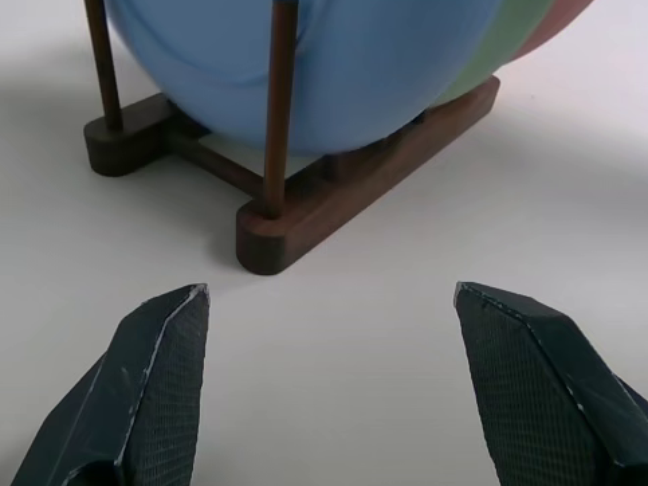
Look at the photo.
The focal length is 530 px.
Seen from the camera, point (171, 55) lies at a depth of 20.1 cm.
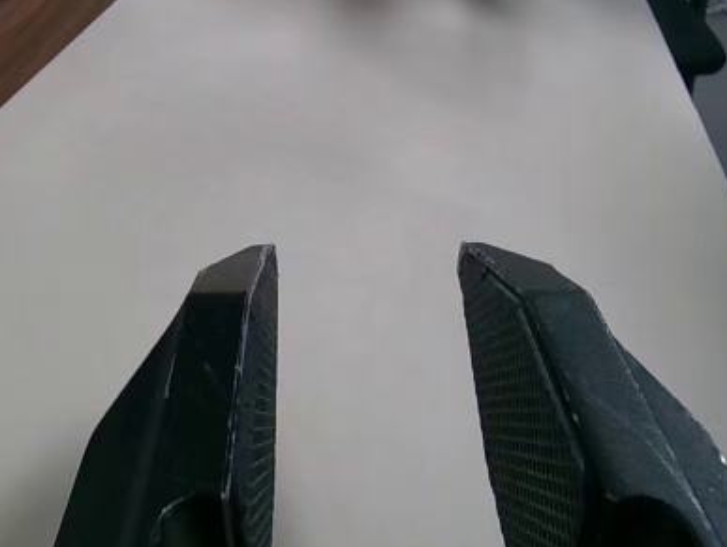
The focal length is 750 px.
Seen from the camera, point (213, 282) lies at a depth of 8.2 cm.
